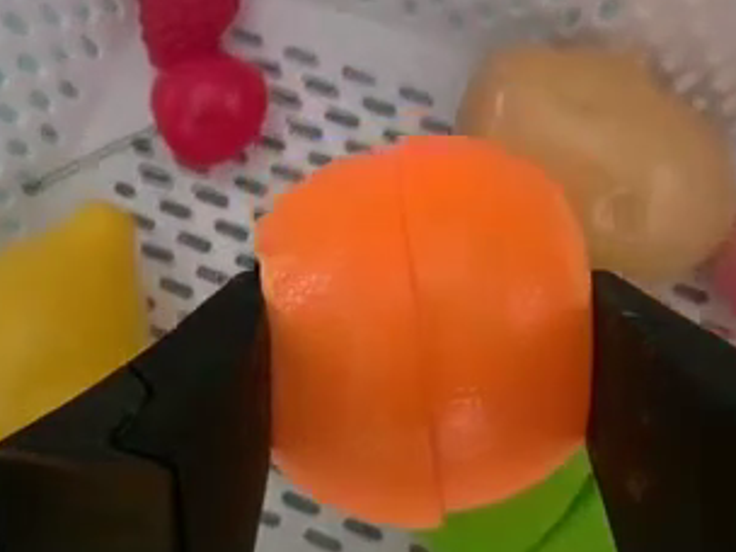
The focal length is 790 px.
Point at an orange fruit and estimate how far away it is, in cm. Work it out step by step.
Position in the image: (424, 253)
Opposite edges: (413, 139), (444, 513)
Span in the image = √((444 - 413)² + (513 - 139)²) = 375 px
Physical span ≈ 4.5 cm
Depth = focal length × physical span / span in the image = 790 × 4.5 / 375 = 9.5 cm
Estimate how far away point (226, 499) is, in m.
0.07
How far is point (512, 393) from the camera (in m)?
0.09
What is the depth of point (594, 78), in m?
0.15
